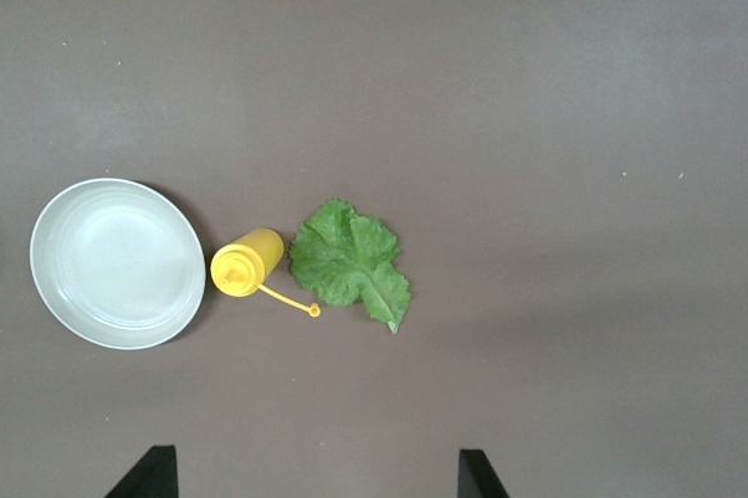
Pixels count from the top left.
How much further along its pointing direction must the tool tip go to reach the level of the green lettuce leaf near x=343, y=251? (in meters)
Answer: 0.391
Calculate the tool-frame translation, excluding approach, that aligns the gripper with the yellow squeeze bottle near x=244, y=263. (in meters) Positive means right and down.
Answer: -0.080, -0.049
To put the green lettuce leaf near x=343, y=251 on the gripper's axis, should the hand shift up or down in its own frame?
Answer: up
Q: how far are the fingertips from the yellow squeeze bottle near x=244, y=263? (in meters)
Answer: 0.272
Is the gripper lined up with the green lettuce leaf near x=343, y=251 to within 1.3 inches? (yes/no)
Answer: no
